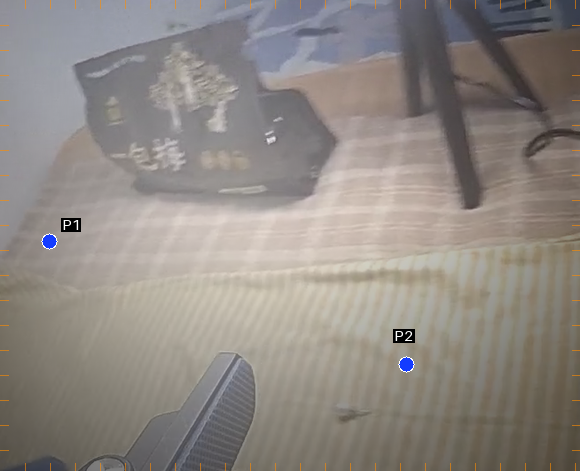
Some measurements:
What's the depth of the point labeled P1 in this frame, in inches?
The point labeled P1 is at a depth of 22.7 inches.
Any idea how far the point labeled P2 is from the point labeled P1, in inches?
Between the point labeled P2 and the point labeled P1, the distance is 17.6 inches.
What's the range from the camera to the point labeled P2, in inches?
Relative to the camera, the point labeled P2 sits at a depth of 11.4 inches.
